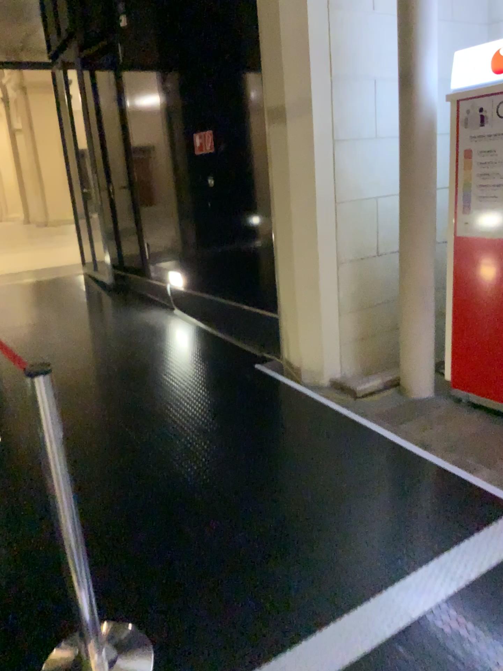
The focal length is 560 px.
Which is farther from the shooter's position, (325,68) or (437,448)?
(325,68)

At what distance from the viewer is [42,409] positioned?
1.44 m

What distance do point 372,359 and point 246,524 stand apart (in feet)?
6.85

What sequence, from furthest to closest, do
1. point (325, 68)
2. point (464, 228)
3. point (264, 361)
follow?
1. point (264, 361)
2. point (325, 68)
3. point (464, 228)

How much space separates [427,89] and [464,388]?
1786 mm

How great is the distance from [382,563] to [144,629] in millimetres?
896

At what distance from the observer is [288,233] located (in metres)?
3.72

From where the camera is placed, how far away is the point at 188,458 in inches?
114

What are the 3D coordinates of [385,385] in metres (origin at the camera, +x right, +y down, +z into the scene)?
(0.94, 0.40, 3.92)

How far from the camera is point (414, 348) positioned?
3545 mm

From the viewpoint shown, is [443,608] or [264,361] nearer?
[443,608]

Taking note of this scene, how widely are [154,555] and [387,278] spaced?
8.78 feet

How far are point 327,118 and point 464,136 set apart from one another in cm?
87

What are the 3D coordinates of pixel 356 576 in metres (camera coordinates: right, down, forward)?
(0.39, 0.91, 2.06)

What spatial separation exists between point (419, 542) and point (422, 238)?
71.8 inches

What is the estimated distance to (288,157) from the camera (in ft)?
11.7

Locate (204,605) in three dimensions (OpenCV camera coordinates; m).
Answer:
(-0.16, 0.97, 1.97)

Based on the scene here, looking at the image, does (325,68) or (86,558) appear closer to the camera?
(86,558)

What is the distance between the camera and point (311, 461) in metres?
2.81

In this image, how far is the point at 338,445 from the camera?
2.94 m

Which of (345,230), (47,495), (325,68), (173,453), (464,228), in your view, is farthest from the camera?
(345,230)

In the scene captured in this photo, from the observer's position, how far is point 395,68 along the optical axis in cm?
352

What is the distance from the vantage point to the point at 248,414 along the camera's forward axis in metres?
3.33
